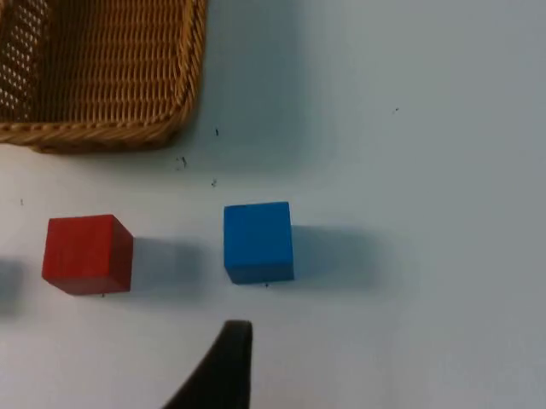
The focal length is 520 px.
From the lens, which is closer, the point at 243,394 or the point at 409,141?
the point at 243,394

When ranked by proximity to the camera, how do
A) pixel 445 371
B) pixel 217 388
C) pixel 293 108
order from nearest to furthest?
1. pixel 217 388
2. pixel 445 371
3. pixel 293 108

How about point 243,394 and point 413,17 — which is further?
point 413,17

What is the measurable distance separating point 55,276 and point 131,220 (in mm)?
89

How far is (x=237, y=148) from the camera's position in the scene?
1.559 ft

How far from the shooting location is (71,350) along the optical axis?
410 millimetres

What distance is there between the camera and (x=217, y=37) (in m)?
0.531

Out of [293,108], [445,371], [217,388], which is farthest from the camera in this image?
[293,108]

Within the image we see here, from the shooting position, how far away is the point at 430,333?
0.397 metres

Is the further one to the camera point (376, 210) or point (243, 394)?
point (376, 210)

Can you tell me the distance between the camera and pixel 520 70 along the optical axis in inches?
19.29

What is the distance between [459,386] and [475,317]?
54mm

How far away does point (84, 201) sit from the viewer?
462 mm

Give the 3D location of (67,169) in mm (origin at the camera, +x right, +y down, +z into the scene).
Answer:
(-186, -45, 476)

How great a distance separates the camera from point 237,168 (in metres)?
0.467

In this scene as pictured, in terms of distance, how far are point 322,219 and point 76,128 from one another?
212mm

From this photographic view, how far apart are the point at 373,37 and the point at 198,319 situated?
1.058 feet

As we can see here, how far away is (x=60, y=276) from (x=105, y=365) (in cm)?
7.9

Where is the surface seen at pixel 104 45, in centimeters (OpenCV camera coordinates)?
(-17.0, -17.7, 53.1)

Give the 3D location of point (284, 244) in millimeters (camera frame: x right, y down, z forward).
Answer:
(9, 19, 379)

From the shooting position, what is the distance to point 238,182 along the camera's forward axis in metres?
0.461

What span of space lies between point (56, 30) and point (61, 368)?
0.346m

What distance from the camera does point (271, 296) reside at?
1.368ft
